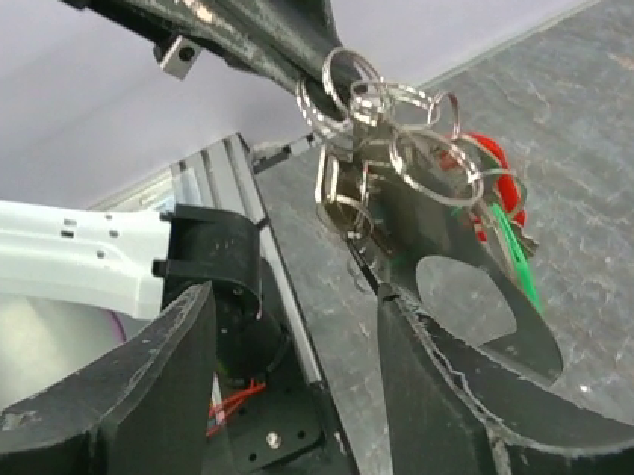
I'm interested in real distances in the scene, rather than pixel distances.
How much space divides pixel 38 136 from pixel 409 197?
63.9 cm

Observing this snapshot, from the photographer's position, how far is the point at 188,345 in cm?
10.5

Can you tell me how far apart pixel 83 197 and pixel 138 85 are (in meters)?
0.161

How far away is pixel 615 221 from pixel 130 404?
496 mm

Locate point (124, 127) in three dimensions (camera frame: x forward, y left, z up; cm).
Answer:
(72.5, 21.6, 12.3)

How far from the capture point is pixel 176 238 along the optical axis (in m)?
0.452

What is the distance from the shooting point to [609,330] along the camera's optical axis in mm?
454

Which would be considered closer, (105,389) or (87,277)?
(105,389)

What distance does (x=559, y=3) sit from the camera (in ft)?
2.515

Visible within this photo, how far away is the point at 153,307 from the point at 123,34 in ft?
1.137

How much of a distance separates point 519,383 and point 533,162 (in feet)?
1.697

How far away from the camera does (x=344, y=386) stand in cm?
50.1

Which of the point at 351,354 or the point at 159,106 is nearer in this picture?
the point at 351,354

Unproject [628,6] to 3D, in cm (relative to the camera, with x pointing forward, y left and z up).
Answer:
(66.1, -31.5, 23.4)

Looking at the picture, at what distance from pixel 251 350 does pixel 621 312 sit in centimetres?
26.3

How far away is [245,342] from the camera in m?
0.477

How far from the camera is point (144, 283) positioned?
1.391 ft

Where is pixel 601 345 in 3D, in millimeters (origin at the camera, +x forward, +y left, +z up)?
(449, -193, -73)

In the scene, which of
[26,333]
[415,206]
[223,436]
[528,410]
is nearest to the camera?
[528,410]

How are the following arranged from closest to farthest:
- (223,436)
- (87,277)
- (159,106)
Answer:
(87,277), (223,436), (159,106)

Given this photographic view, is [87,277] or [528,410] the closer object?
[528,410]

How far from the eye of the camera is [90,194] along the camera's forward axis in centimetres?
76.8

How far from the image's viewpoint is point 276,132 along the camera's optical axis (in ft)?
2.548
